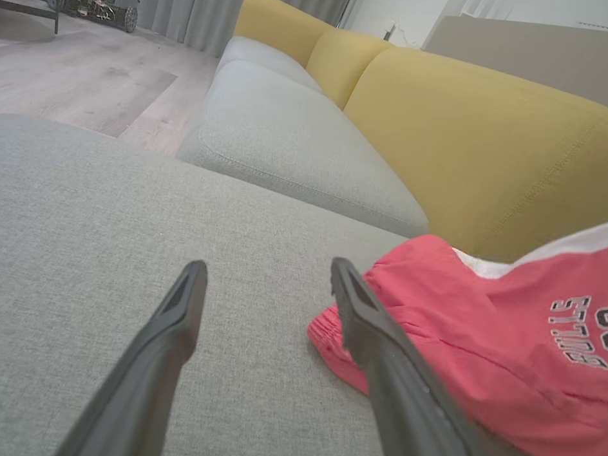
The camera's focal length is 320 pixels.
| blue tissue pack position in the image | no blue tissue pack visible |
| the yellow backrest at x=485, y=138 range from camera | 74 cm |
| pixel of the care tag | no care tag in this image |
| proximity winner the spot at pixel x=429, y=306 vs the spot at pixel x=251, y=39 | the spot at pixel x=429, y=306 |
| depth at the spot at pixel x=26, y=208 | 21 cm |
